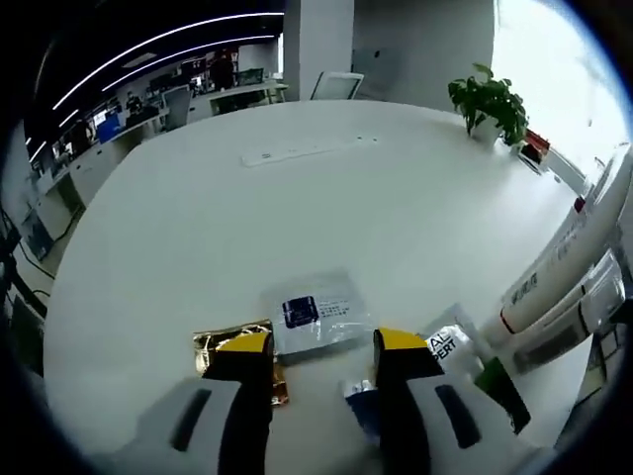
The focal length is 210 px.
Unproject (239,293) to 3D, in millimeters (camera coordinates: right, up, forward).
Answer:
(-67, -46, 159)

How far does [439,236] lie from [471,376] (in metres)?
0.154

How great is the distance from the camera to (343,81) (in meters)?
0.911

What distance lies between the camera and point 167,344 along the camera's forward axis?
0.118 meters

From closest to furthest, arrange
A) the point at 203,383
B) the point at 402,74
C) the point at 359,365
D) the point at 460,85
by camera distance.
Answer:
1. the point at 203,383
2. the point at 359,365
3. the point at 460,85
4. the point at 402,74

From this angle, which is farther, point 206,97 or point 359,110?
point 206,97

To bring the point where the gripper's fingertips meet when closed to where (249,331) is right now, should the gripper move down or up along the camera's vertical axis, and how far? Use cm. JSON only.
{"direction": "down", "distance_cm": 1.9}

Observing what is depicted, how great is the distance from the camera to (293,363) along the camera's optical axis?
0.122m

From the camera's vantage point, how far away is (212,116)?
1.647m

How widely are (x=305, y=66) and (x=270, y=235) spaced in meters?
2.664

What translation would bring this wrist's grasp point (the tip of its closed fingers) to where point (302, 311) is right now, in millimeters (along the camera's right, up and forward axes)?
(-11, -3, 19)

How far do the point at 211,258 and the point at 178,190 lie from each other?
6.97 inches

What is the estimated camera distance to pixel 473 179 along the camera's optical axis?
0.321m

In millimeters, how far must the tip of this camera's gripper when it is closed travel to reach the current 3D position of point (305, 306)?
24

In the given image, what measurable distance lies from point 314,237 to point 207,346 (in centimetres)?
13.9

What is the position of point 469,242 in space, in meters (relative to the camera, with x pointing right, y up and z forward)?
(0.174, -0.007, 0.201)

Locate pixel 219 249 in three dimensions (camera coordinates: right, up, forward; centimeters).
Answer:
(-10.1, -1.3, 19.0)

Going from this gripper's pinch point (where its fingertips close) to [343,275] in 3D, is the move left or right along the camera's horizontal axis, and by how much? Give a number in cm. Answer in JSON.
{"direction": "right", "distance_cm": 2.2}

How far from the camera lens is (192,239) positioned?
0.652 ft

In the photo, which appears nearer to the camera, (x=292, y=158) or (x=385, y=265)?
(x=385, y=265)

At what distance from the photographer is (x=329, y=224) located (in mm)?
218

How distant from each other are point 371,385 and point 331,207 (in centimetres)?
18.5

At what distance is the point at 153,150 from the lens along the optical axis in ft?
1.479

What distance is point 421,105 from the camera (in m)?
2.067

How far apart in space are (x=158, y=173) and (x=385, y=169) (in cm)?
44.2

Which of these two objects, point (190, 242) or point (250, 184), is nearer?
point (190, 242)

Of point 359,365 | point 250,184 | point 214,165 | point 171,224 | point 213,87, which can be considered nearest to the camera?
point 359,365
